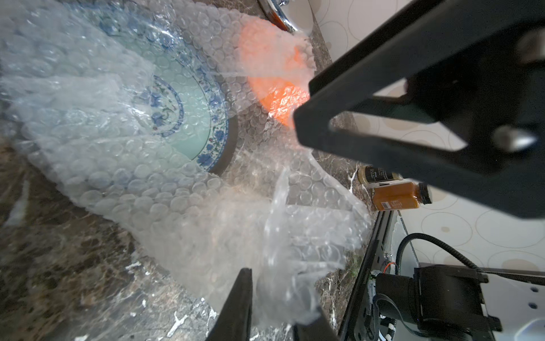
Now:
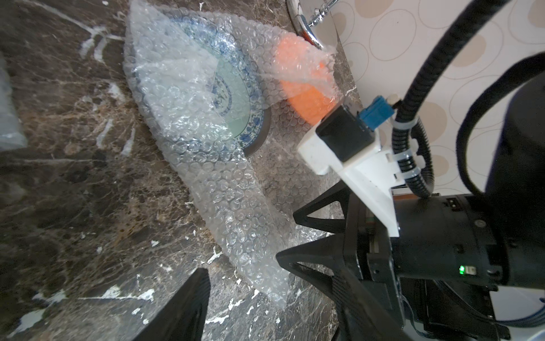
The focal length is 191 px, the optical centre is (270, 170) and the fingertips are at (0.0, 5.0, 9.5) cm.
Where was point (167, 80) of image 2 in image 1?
[63, 101]
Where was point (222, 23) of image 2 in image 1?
[159, 9]
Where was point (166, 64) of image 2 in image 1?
[61, 77]
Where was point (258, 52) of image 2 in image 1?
[215, 44]
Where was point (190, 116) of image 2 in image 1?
[110, 145]
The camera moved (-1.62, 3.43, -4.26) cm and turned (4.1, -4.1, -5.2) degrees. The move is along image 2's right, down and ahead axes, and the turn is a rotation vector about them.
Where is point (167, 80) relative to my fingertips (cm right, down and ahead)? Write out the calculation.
In image 1: (63, 101)
Lens distortion: small
With the camera's turn undone = (63, 101) rotated by (-4.1, 4.1, 5.2) degrees = (101, 104)
Parallax in x = 101 - 167 = -66 px
Pixels from centre = 101 - 270 = -169 px
Depth = (focal length * move right - pixels from centre * move ahead) / parallax = (191 * (-1.62) - (-169) * (-4.26)) / (-66) = (-309.42 - 719.94) / (-66) = -1029.36 / (-66) = 15.6 cm
Right of the camera ≈ -8.4 cm
Down from the camera ≈ -6.8 cm
Offset = (right, down, depth) - fingertips = (-8.4, -6.8, 15.6) - (0.0, 5.0, 9.5) = (-8.4, -11.8, 6.1) cm
Would closing now pinch that exact spot? no
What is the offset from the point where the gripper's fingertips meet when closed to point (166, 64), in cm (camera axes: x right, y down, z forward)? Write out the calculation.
In image 1: (61, 77)
Lens distortion: small
With the camera's turn undone = (61, 77) rotated by (-4.1, 4.1, 5.2) degrees = (102, 83)
Parallax in x = 102 - 166 = -64 px
Pixels from centre = 102 - 270 = -168 px
Depth = (focal length * move right - pixels from centre * move ahead) / parallax = (191 * (-1.62) - (-168) * (-4.26)) / (-64) = (-309.42 - 715.68) / (-64) = -1025.1 / (-64) = 16.0 cm
Right of the camera ≈ -8.7 cm
Down from the camera ≈ -8.4 cm
Offset = (right, down, depth) - fingertips = (-8.7, -8.4, 16.0) - (0.0, 5.0, 9.5) = (-8.7, -13.4, 6.5) cm
Would closing now pinch that exact spot? no
